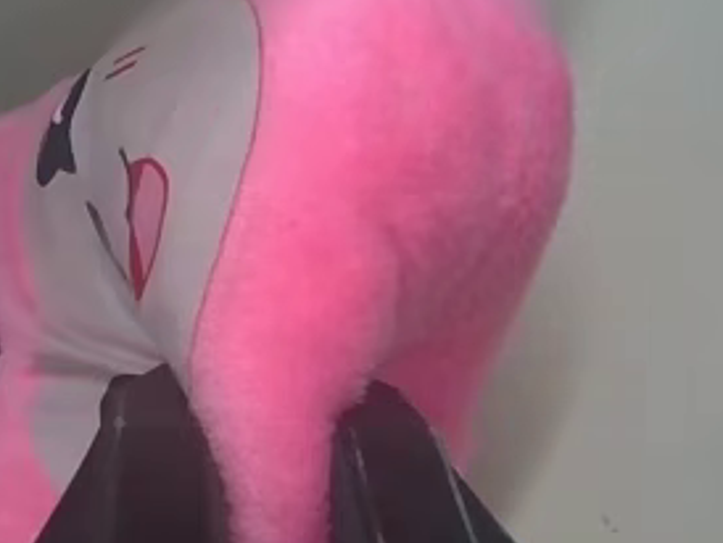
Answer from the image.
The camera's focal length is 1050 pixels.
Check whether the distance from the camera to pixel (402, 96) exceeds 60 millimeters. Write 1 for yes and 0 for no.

1

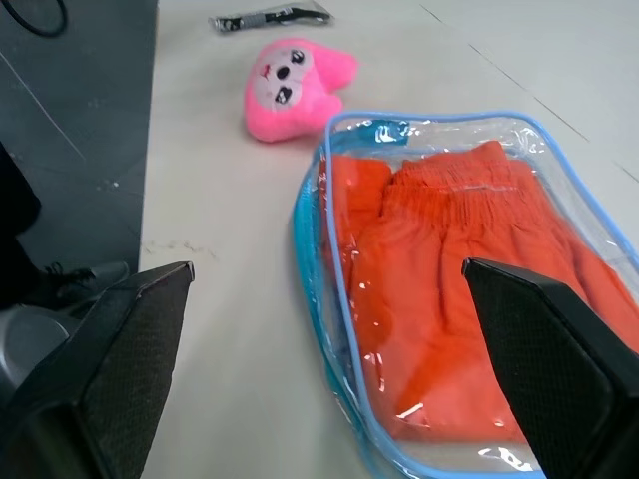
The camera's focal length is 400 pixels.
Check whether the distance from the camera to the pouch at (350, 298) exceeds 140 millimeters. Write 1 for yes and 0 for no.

1

